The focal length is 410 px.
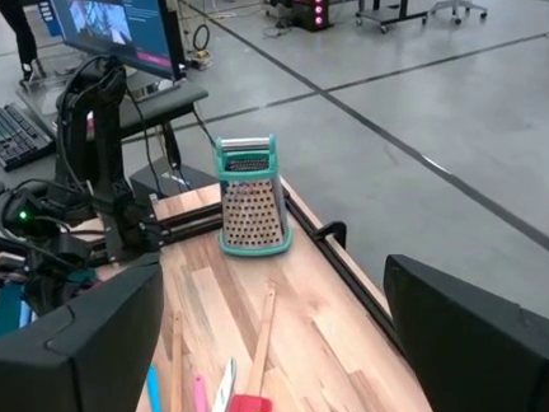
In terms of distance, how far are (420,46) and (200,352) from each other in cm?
434.5

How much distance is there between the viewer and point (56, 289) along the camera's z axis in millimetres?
653

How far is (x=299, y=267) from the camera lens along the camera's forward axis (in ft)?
2.780

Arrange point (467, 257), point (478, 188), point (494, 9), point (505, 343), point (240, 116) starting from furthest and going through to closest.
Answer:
point (494, 9), point (240, 116), point (478, 188), point (467, 257), point (505, 343)

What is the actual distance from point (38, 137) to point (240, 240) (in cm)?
75.3

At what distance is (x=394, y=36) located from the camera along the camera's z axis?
180.25 inches

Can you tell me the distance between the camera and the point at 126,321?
75 mm

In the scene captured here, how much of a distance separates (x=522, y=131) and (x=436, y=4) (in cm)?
286.2

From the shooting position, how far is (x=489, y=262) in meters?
1.978

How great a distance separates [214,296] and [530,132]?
9.273ft

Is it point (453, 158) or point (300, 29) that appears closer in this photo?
point (453, 158)

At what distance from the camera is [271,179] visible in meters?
0.792

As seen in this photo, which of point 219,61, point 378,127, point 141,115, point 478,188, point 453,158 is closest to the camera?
point 141,115

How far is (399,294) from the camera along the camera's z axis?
0.332ft

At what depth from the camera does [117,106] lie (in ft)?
2.392

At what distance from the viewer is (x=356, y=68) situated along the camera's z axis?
395.6 cm

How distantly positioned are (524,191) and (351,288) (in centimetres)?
201.5

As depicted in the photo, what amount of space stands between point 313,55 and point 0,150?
3664 millimetres

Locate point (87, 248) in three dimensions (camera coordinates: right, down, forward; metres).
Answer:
(-0.313, 0.071, 0.660)

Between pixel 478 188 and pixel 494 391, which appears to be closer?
pixel 494 391

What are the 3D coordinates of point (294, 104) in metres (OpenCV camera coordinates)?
(0.154, -0.836, 3.411)

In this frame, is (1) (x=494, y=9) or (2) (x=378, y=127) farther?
(1) (x=494, y=9)

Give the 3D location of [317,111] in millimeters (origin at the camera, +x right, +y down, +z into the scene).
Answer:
(330, -754, 3300)
